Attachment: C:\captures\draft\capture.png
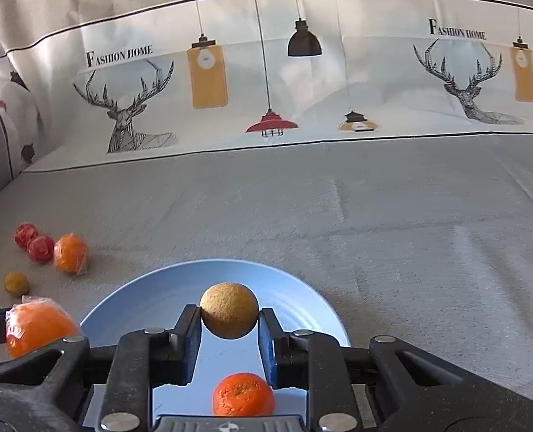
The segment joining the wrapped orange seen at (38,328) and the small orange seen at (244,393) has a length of 12.0 centimeters.
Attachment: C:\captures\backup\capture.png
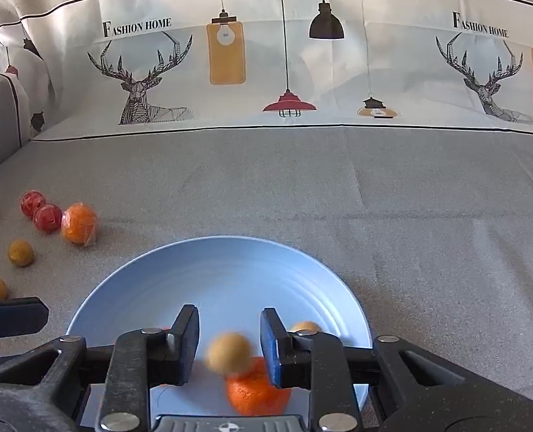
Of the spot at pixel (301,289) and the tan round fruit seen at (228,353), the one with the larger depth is the spot at pixel (301,289).
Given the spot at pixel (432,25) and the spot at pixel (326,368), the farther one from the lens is the spot at pixel (432,25).
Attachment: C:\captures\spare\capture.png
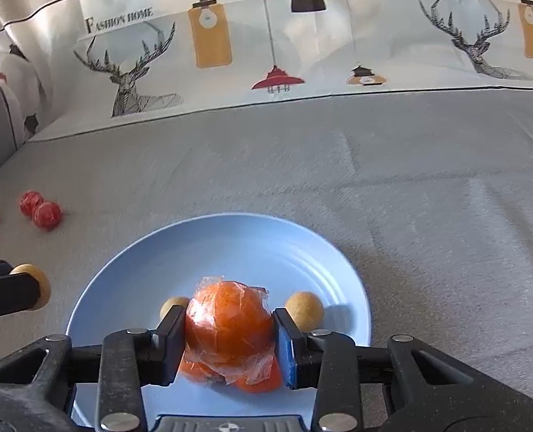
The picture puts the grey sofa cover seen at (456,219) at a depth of 30.0 centimeters.
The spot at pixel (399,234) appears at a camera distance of 29.8 centimeters.
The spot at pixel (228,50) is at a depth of 57.5 centimeters.
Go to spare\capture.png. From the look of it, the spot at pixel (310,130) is 44.2 centimeters from the camera.
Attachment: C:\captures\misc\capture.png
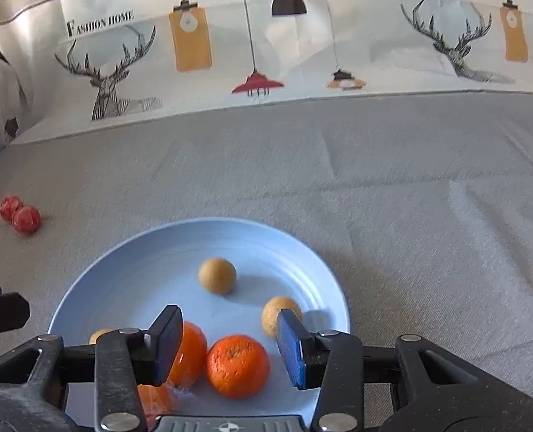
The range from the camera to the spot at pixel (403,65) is 56.4 centimeters.
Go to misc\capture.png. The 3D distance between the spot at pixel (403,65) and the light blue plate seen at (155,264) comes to 51.9 centimeters.
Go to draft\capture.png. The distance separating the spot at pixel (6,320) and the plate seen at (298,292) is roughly 20.0 centimeters.
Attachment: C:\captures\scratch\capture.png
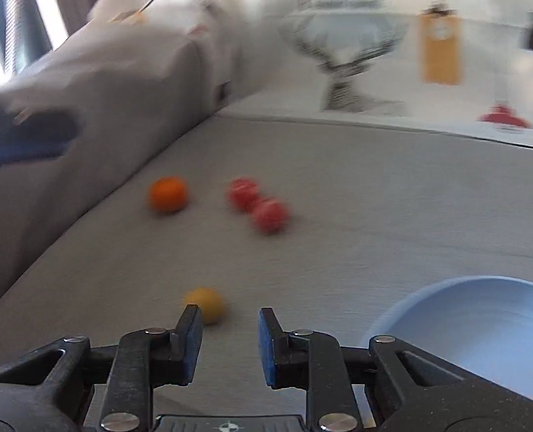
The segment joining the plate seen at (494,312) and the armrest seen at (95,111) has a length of 39.9 centimeters.
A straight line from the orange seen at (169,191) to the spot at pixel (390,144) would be 26.7 centimeters long.
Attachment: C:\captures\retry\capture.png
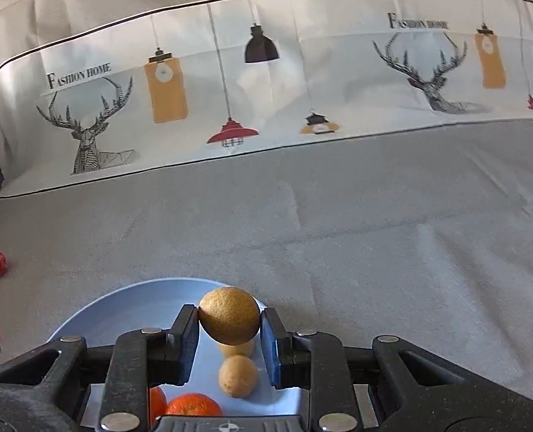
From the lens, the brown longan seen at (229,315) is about 12.5 centimeters away.
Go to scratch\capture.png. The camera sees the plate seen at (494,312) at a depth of 21.9 centimeters.
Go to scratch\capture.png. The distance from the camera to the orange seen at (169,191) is 36.5 centimeters.
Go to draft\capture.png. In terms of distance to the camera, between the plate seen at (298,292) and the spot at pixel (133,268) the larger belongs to the spot at pixel (133,268).
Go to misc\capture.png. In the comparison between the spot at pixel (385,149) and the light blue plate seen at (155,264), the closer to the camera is the light blue plate seen at (155,264).
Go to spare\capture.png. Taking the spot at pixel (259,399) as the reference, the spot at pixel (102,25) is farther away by 35.4 centimeters.
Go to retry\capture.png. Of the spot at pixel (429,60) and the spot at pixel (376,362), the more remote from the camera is the spot at pixel (429,60).
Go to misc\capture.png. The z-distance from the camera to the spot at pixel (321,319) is 23.4 centimeters.
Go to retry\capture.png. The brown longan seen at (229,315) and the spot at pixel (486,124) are 59.2 centimeters apart.
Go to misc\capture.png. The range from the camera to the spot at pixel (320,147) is 41.3 centimeters.
